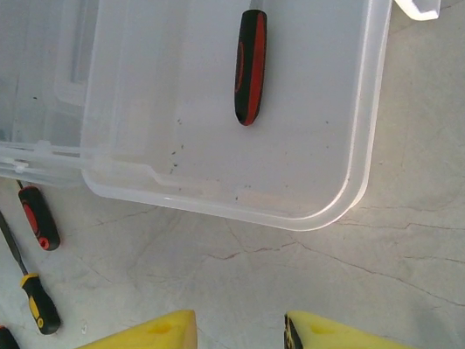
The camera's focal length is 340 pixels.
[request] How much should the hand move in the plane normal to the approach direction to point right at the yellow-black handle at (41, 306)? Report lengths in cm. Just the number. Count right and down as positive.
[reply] (-17.2, 14.5)
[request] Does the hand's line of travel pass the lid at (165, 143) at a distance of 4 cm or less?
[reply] Nope.
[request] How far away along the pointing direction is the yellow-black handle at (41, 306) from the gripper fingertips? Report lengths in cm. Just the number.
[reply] 15.9
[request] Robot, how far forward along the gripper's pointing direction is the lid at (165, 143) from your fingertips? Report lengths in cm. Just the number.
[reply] 18.1
